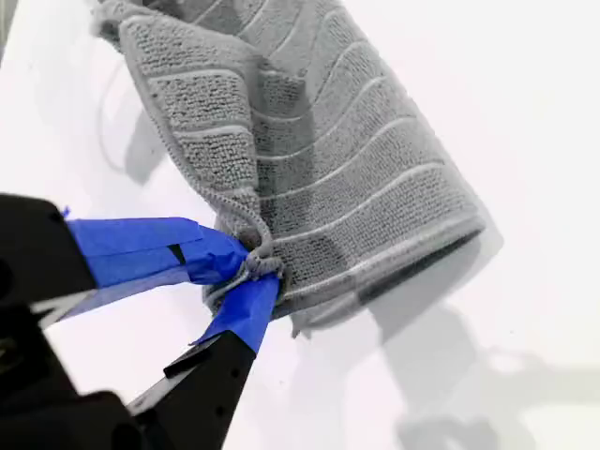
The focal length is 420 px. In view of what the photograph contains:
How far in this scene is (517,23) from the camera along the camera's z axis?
0.619 ft

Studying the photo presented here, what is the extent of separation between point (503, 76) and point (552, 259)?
8.3cm

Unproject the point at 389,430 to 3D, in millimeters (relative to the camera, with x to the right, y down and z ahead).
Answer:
(45, 108, 224)

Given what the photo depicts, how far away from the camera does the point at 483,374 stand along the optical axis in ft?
0.654

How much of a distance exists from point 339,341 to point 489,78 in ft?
0.501

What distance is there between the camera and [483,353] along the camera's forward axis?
0.653 feet

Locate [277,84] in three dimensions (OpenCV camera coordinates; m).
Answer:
(-0.012, -0.067, 0.205)

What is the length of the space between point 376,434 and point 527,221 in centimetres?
13.4

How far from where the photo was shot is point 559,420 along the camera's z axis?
18.1cm

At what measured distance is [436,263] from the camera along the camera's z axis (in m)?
0.208

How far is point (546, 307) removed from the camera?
0.183 meters

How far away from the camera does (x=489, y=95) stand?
19.4 cm

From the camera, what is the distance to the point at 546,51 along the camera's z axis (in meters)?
0.182

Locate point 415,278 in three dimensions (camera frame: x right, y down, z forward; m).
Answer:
(0.057, 0.027, 0.213)

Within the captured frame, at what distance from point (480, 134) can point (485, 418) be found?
0.132m

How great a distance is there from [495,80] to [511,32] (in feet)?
0.071

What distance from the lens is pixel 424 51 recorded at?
0.692ft

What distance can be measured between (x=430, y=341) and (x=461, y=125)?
106 millimetres
